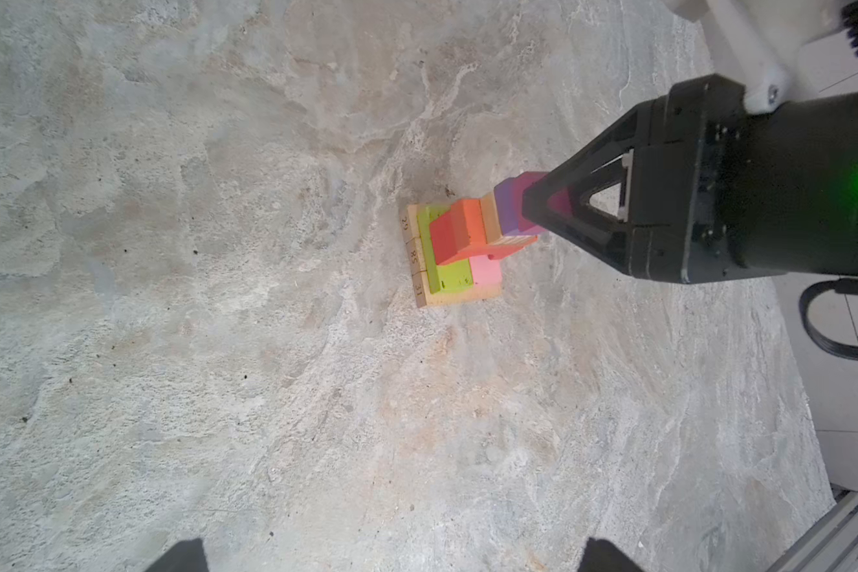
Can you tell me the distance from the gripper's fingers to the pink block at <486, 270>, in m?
0.267 meters
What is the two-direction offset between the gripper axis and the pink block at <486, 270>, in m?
0.076 meters right, 0.036 meters down
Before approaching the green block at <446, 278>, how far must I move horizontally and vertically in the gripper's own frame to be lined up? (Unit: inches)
1.7 inches right, 1.4 inches down
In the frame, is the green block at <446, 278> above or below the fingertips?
above
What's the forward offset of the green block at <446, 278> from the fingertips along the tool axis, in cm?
24.0 centimeters
